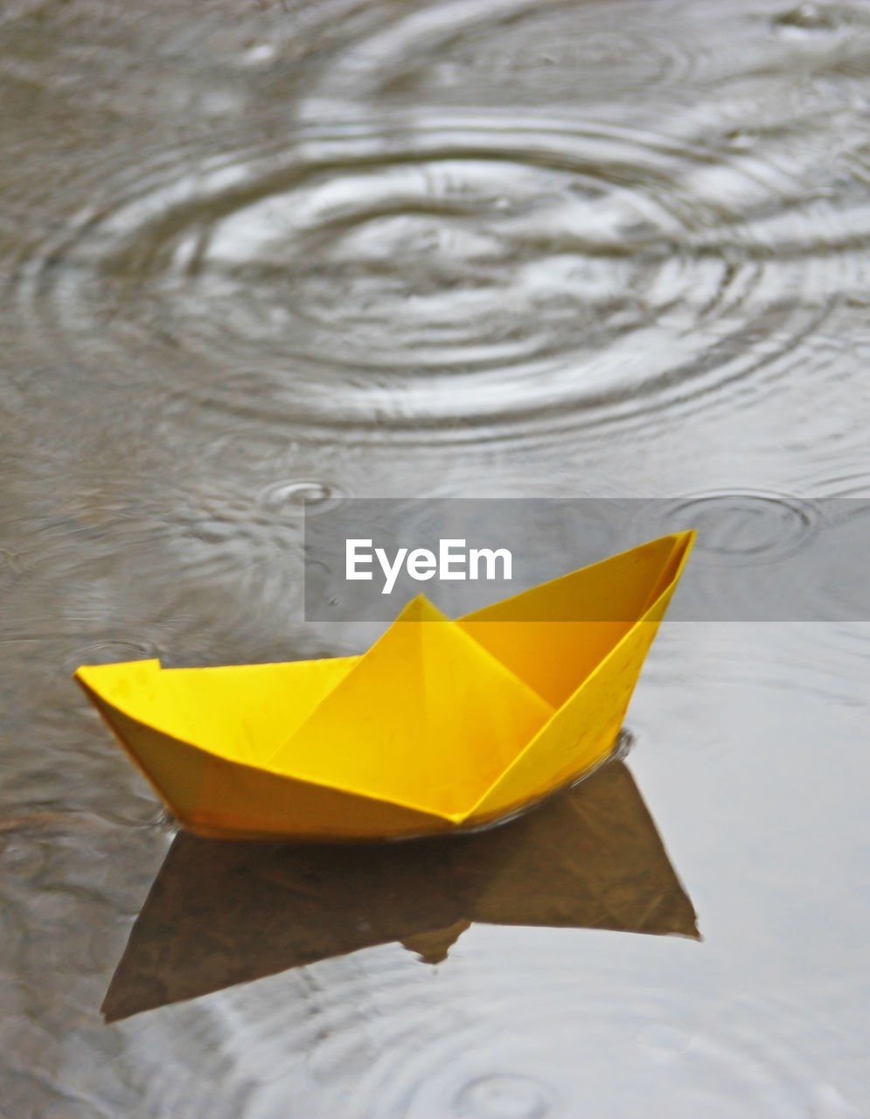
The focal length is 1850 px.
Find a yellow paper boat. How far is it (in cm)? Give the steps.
Pixel: (402, 712)
Edge pixels: (147, 774), (643, 654)
Apparent size = sqrt((643 - 147)^2 + (774 - 654)^2) = 510 px
Real size: about 15.5 cm
Distance = focal length * real size / apparent size = 1850 * 15.5 / 510 = 56.2 cm
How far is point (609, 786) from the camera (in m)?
0.59
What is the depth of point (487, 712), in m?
0.57
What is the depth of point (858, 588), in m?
0.67
